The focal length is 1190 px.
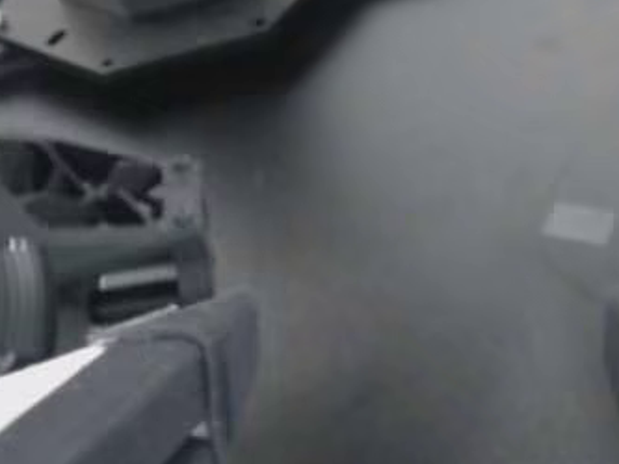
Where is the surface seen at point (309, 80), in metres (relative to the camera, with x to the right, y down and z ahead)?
(0.000, -0.074, 0.593)

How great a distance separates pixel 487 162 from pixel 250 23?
14.5 centimetres

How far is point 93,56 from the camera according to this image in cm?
60.4

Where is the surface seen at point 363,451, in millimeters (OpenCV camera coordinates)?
(20, 84, 446)

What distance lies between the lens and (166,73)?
61.8 centimetres

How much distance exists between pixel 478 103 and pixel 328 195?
0.281 feet

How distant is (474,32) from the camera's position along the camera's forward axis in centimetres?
59.1

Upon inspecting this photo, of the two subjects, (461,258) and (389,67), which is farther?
(389,67)

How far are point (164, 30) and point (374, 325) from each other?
20.8 centimetres

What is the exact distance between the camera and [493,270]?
0.49m

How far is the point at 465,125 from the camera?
0.55 metres

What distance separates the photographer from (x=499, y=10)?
598 mm

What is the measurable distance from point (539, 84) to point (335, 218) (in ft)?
0.39

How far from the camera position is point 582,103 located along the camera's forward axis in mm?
543

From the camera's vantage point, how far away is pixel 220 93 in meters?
0.60

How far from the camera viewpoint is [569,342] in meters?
0.46

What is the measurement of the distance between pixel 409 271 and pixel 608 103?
0.13 meters

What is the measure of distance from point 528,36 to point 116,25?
20.7cm

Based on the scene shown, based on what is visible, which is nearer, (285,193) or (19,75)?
(285,193)

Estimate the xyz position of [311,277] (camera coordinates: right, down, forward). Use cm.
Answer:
(0.1, 2.0, 51.0)
